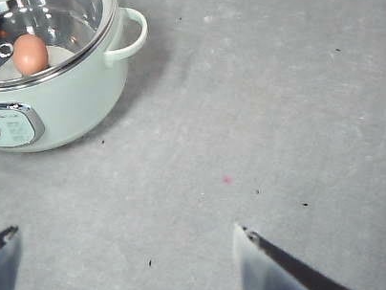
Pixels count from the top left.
[request] left or right of the gripper, the pot seen at 72,98?
[reply] left
[request] The gripper needs to line up with the brown egg seen at 30,53; what side-to-side move does that take?
[reply] left: 122 millimeters
[request] Going 870 millimeters along the direction the fingers point: short of the brown egg seen at 30,53 still?
[reply] no
[request] What's the range from the camera to the pot seen at 72,98?
[reply] ~455 millimeters
